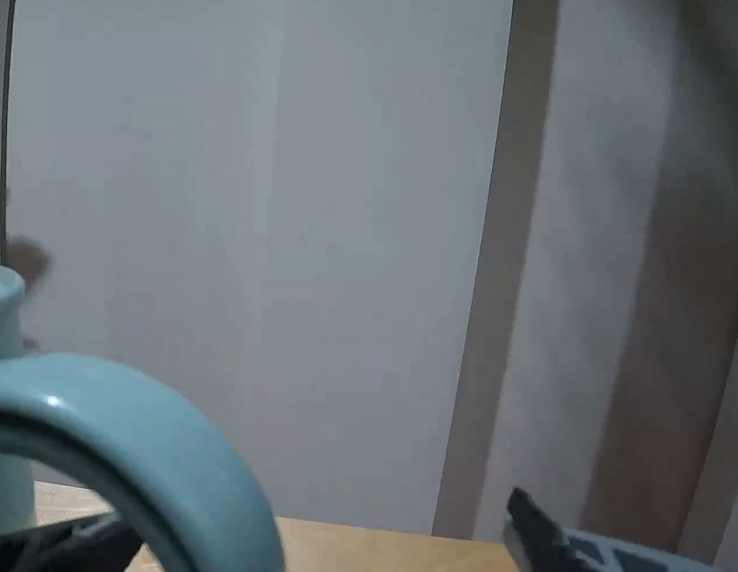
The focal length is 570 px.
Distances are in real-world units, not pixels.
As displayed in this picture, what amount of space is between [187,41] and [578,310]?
123.6 centimetres

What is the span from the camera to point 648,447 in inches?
61.29

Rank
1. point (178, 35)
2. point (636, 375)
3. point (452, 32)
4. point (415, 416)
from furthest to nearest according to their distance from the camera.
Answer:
point (636, 375)
point (178, 35)
point (415, 416)
point (452, 32)

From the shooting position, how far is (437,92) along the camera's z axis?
126.9cm

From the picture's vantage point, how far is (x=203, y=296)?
1.50 meters

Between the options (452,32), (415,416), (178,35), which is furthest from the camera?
(178,35)

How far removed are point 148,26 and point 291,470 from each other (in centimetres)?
121.0

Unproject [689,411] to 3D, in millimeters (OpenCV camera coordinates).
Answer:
(909, 338, 1545)

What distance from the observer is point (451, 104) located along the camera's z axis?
1.27 m

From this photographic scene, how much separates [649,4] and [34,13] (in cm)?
161.6

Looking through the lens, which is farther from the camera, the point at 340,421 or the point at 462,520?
the point at 462,520

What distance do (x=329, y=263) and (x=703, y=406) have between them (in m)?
1.13

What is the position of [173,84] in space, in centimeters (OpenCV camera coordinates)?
(-49.8, -53.2, 144.7)

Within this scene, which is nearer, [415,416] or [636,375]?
[415,416]

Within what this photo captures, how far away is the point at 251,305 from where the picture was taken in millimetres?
1495

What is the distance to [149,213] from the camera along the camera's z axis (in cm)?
148.1

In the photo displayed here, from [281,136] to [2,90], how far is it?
2.767 ft

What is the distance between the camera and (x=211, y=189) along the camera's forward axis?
1471 millimetres

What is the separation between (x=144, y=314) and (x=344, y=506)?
75.6 centimetres

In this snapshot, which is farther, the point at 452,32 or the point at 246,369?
the point at 246,369

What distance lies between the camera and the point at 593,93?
1462mm

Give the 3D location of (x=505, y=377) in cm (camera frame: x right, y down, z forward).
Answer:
(37.7, 24.3, 153.5)

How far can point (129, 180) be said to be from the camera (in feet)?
4.83
